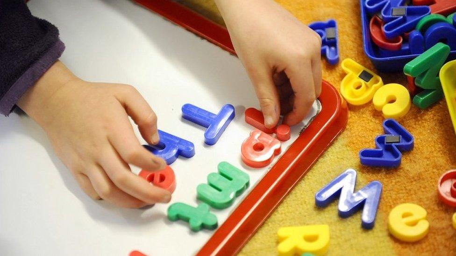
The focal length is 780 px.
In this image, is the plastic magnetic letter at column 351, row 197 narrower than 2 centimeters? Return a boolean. false
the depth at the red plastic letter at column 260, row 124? Roughly 48.6 centimeters.
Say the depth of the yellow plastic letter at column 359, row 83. Roughly 51.1 centimeters from the viewpoint.
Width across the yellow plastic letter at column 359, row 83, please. About 2.6 centimeters across.
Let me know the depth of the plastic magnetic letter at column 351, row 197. It's about 45.2 centimeters away.
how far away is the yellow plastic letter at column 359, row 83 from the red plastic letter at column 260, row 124 ~7.6 centimeters
